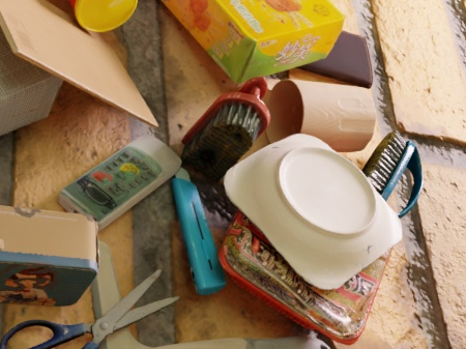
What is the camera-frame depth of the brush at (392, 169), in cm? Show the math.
Edge pixels: (373, 152), (416, 204)
Real size parallel to the image plane ≈ 7.9 cm
Apparent size = √((416 - 373)² + (204 - 152)²) = 67 px
Focal length ≈ 950 px
Depth = focal length × real size / apparent size = 950 × 7.9 / 67 = 112.0 cm
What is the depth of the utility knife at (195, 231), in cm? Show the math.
Edge pixels: (178, 171), (213, 294)
Real size parallel to the image plane ≈ 13.0 cm
Apparent size = √((213 - 178)² + (294 - 171)²) = 128 px
Depth = focal length × real size / apparent size = 950 × 13.0 / 128 = 96.5 cm
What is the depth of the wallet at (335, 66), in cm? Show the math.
Edge pixels: (303, 65), (371, 86)
Real size parallel to the image plane ≈ 9.2 cm
Apparent size = √((371 - 303)² + (86 - 65)²) = 71 px
Depth = focal length × real size / apparent size = 950 × 9.2 / 71 = 123.1 cm
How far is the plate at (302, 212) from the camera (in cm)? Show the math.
Edge pixels: (261, 148), (368, 265)
Real size parallel to the image plane ≈ 16.0 cm
Apparent size = √((368 - 261)² + (265 - 148)²) = 159 px
Depth = focal length × real size / apparent size = 950 × 16.0 / 159 = 95.6 cm
